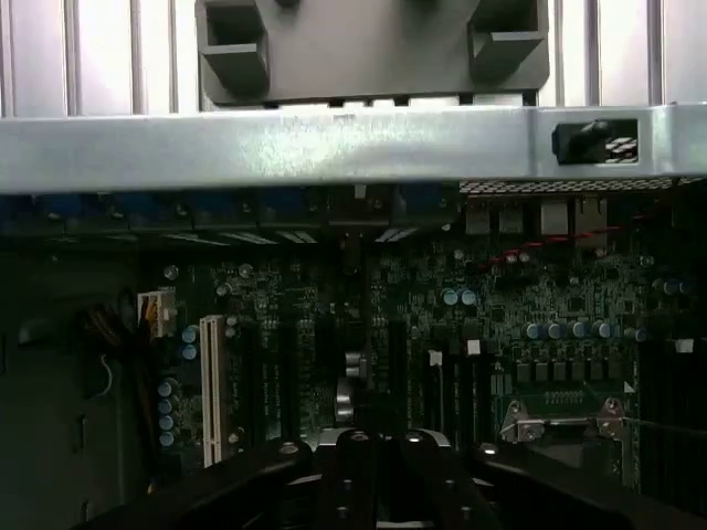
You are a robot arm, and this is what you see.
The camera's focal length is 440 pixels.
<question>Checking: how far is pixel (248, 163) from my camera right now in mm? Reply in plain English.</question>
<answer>95 millimeters.</answer>
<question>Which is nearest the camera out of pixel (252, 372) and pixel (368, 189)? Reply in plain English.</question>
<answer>It looks like pixel (368, 189) is nearer.</answer>
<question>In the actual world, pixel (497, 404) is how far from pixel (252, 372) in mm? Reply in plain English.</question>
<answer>Looks like 140 millimeters.</answer>
